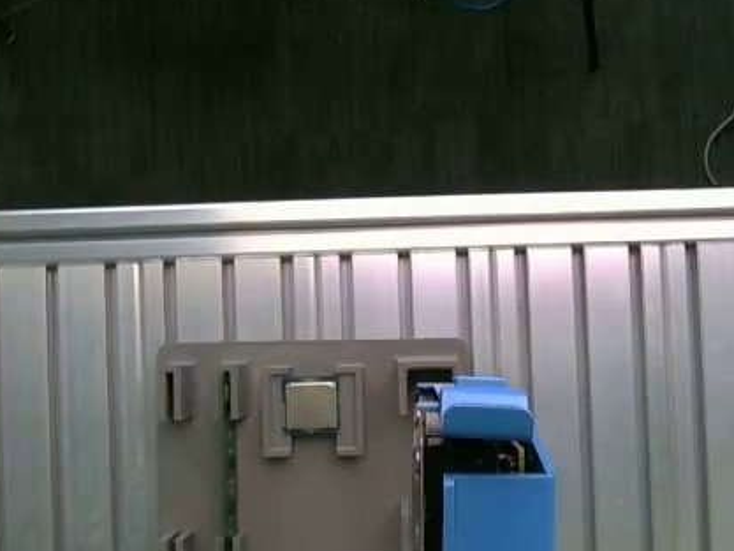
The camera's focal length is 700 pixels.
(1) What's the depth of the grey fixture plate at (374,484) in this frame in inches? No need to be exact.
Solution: 18
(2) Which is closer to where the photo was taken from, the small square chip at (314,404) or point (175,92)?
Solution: small square chip at (314,404)
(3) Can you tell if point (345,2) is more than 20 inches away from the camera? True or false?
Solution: true
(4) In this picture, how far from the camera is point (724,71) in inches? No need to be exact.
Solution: 51
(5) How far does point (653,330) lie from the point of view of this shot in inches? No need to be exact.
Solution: 18
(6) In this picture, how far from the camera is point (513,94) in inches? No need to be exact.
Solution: 51
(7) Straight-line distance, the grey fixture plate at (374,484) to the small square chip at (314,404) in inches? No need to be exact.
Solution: 3
